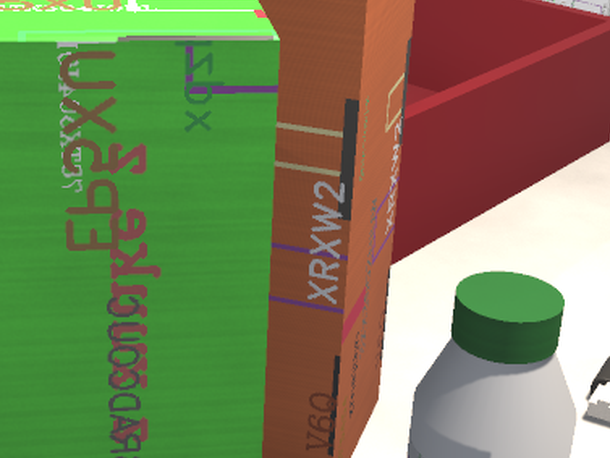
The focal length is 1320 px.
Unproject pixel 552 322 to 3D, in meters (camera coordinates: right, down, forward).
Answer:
(0.067, 0.025, 0.353)

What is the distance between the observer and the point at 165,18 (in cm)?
31.3

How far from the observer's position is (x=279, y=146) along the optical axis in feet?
1.353

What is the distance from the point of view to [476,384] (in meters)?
0.358

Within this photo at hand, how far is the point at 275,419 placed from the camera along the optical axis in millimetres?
454

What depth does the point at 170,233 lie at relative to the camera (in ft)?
1.052

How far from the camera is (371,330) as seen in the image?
0.483m

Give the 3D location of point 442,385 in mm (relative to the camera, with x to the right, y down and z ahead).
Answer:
(38, 44, 365)

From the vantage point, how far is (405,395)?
530mm

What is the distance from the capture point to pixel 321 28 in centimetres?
39.3
